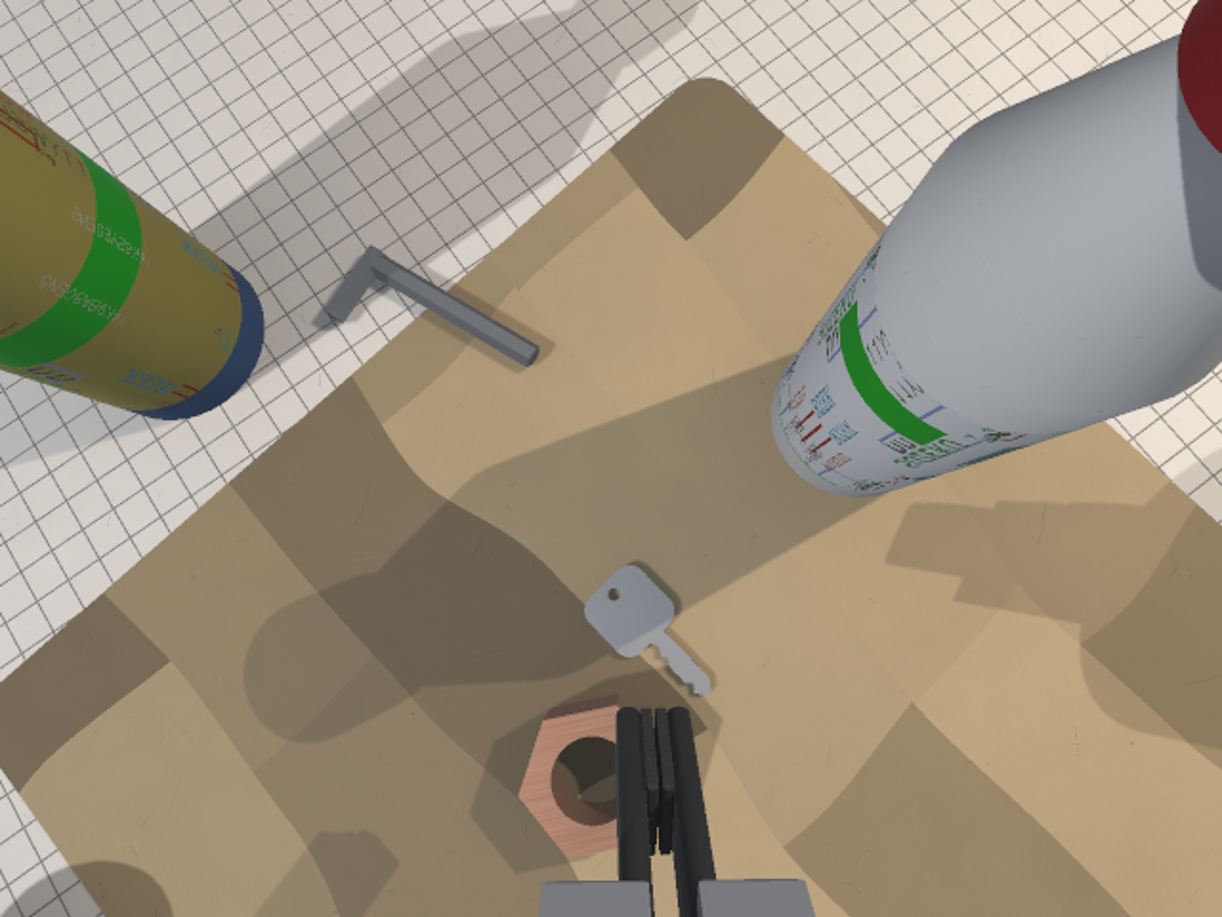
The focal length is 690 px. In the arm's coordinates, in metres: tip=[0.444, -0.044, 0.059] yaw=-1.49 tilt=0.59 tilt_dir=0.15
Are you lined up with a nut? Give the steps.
Nut: pixel (548, 788)
Spot straight below the gripper: (645, 673)
Error right in the image ~ -0.028 m
Error up in the image ~ -0.030 m
Image right, in the arm's axes = (cos(yaw), sin(yaw)) = (cos(-1.49), sin(-1.49)) = (0.081, -0.997)
Image up, in the arm's axes = (-sin(yaw), cos(yaw)) = (0.997, 0.081)
Move = error right * image right + error up * image up = -0.028 * (0.081, -0.997) + (-0.030) * (0.997, 0.081) = (-0.032, 0.025) m
New position = tip + move = (0.444, -0.044) + (-0.032, 0.025) = (0.412, -0.019) m
Distance to move = sqrt((-0.032)**2 + 0.025**2) = 0.041 m
Lined up (within 0.02 m)? 0.041 >= 0.02, so no
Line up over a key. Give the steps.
Key: pixel (640, 621)
Spot straight below the gripper: (645, 673)
Error right in the image ~ -0.002 m
Error up in the image ~ 0.016 m
Image right, in the arm's axes = (cos(yaw), sin(yaw)) = (cos(-1.49), sin(-1.49)) = (0.081, -0.997)
Image up, in the arm's axes = (-sin(yaw), cos(yaw)) = (0.997, 0.081)
Move = error right * image right + error up * image up = -0.002 * (0.081, -0.997) + 0.016 * (0.997, 0.081) = (0.016, 0.003) m
New position = tip + move = (0.444, -0.044) + (0.016, 0.003) = (0.460, -0.041) m
Distance to move = sqrt(0.016**2 + 0.003**2) = 0.016 m
Lined up before moving (within 0.02 m)? 0.016 < 0.02, so yes
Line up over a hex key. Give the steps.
Hex key: pixel (428, 298)
Spot straight below the gripper: (645, 673)
Error right in the image ~ -0.074 m
Error up in the image ~ 0.127 m
Image right, in the arm's axes = (cos(yaw), sin(yaw)) = (cos(-1.49), sin(-1.49)) = (0.081, -0.997)
Image up, in the arm's axes = (-sin(yaw), cos(yaw)) = (0.997, 0.081)
Move = error right * image right + error up * image up = -0.074 * (0.081, -0.997) + 0.127 * (0.997, 0.081) = (0.121, 0.084) m
New position = tip + move = (0.444, -0.044) + (0.121, 0.084) = (0.565, 0.040) m
Distance to move = sqrt(0.121**2 + 0.084**2) = 0.147 m
Lined up before moving (within 0.02 m)? 0.147 >= 0.02, so no
